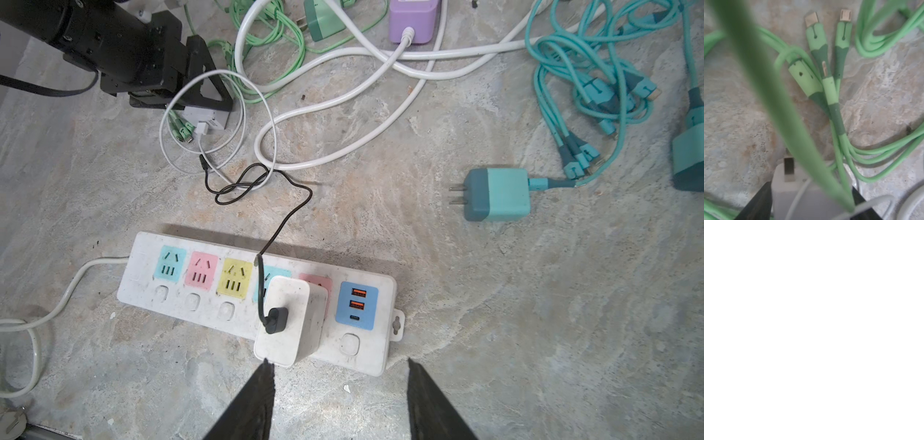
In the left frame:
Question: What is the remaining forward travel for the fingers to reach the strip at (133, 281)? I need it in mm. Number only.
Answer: 167

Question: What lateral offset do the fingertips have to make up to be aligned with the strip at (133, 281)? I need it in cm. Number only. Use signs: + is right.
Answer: -22.7

